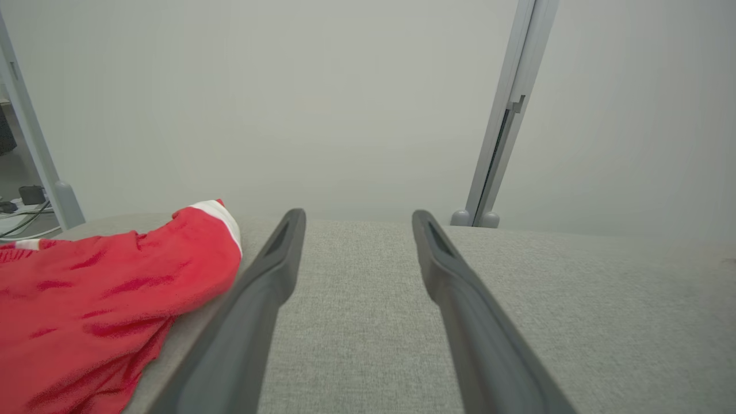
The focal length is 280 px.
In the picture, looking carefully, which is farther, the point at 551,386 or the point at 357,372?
the point at 357,372

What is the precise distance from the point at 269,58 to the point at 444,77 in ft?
1.074

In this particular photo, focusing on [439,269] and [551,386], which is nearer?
[551,386]

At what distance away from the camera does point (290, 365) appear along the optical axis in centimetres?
17.5

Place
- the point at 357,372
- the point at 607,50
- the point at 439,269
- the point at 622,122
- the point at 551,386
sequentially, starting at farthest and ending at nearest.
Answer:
1. the point at 622,122
2. the point at 607,50
3. the point at 357,372
4. the point at 439,269
5. the point at 551,386

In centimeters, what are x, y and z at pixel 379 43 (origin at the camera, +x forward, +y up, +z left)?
(50.2, 28.3, -1.8)

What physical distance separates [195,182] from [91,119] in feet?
0.799

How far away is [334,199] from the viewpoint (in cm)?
64.6

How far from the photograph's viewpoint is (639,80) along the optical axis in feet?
1.698

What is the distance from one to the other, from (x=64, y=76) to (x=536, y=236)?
0.896 m

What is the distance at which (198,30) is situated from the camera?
0.493m

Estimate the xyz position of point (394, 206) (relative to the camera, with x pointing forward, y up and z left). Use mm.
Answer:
(654, -14, -60)

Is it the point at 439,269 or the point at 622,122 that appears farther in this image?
the point at 622,122

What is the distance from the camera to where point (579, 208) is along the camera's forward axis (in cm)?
64.7

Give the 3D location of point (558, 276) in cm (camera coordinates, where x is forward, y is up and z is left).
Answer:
(27.1, -7.4, -18.4)

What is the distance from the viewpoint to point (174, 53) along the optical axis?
1.676ft

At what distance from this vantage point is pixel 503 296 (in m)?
0.240

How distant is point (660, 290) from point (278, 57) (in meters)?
0.626

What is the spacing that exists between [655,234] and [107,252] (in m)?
1.025

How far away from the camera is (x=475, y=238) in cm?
33.9

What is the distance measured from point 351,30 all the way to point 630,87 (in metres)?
0.545

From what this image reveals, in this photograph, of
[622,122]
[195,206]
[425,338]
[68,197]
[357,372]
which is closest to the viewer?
[357,372]

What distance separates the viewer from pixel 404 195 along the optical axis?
0.640 m
